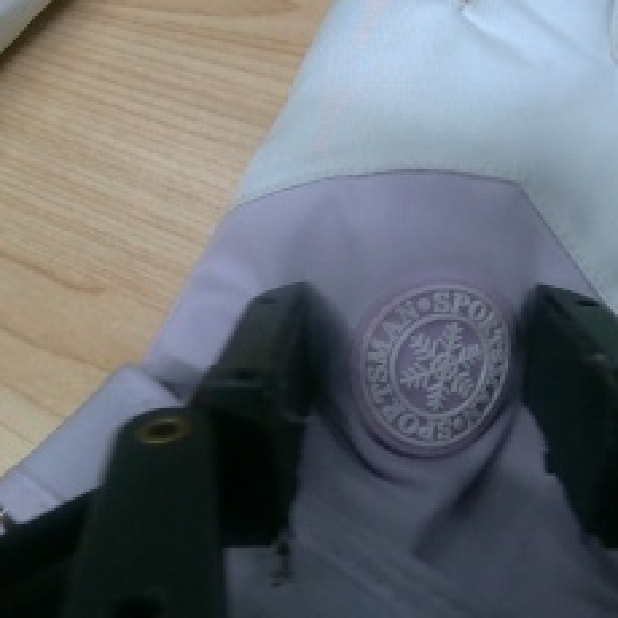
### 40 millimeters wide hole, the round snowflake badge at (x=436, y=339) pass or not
Yes.

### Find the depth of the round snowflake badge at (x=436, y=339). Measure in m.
0.092 meters.

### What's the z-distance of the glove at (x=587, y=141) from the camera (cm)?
9.7 centimeters.

